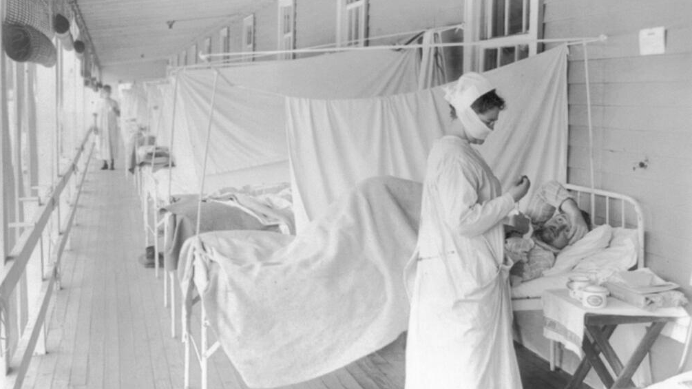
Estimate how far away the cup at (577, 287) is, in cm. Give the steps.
Endpoints: (566, 283), (591, 283)
Real size ≈ 11.2 cm
Size in pixels = 591 - 566 = 25 px
Focal length ≈ 730 px
Distance = focal length × real size / size in pixels = 730 × 11.2 / 25 = 327.0 cm
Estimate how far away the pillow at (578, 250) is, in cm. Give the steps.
Endpoints: (544, 274), (612, 229)
Real size ≈ 42.3 cm
Size in pixels = √((612 - 544)² + (274 - 229)²) = 82 px
Distance = focal length × real size / size in pixels = 730 × 42.3 / 82 = 376.6 cm
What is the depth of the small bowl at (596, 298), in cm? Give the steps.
Endpoints: (581, 296), (608, 296)
Real size ≈ 11.8 cm
Size in pixels = 608 - 581 = 27 px
Distance = focal length × real size / size in pixels = 730 × 11.8 / 27 = 319.0 cm
